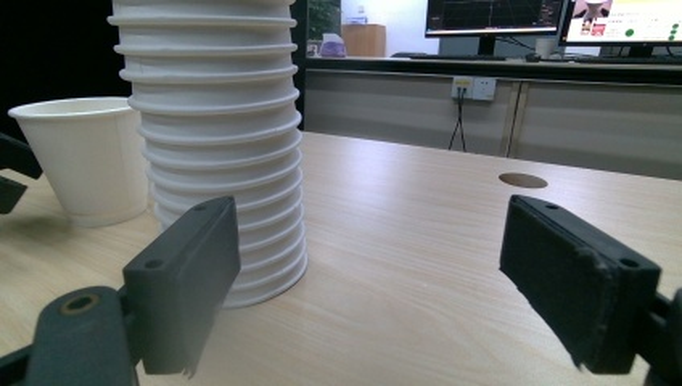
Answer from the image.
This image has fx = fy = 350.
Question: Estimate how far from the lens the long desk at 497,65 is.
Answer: 136.9 centimetres

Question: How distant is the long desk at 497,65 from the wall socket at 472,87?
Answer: 12.4 centimetres

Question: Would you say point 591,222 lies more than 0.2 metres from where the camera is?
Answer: Yes

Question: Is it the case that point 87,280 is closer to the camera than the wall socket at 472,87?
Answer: Yes

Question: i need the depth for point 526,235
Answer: 8.9 centimetres

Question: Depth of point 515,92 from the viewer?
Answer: 138.4 centimetres

